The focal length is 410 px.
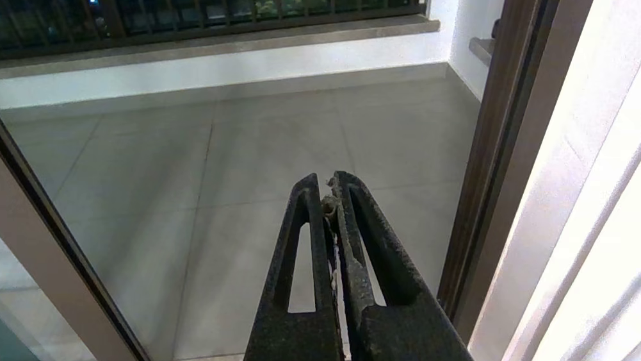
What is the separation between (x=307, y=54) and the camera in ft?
6.394

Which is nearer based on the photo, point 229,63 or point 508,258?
point 508,258

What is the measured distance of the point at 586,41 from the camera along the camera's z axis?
0.390 m

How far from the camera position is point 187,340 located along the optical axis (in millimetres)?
1033

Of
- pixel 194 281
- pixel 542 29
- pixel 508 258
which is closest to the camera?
pixel 542 29

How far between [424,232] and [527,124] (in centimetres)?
87.1

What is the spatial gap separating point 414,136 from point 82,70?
1574 mm

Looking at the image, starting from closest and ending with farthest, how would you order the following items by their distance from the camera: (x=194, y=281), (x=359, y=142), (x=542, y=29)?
(x=542, y=29) → (x=194, y=281) → (x=359, y=142)

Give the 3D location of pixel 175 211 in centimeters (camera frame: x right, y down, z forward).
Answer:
(-48.5, 10.3, 134.6)

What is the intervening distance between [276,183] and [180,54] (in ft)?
3.044

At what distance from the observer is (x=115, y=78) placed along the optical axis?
1.964 m

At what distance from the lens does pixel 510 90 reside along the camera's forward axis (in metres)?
0.483

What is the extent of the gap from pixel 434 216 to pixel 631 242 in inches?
36.87

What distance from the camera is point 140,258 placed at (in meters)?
1.217

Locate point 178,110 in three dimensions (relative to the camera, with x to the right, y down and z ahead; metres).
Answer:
(-0.627, -0.306, 1.788)

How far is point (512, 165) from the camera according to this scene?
19.85 inches

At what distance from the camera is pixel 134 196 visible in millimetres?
1416

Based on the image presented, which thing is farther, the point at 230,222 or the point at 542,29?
the point at 230,222

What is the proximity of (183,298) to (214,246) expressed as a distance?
18.3cm

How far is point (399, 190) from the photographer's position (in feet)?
4.606

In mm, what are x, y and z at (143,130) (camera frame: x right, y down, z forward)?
(-747, -210, 1695)

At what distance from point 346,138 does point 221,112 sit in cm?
55.6

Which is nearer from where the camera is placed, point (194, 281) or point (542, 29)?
point (542, 29)
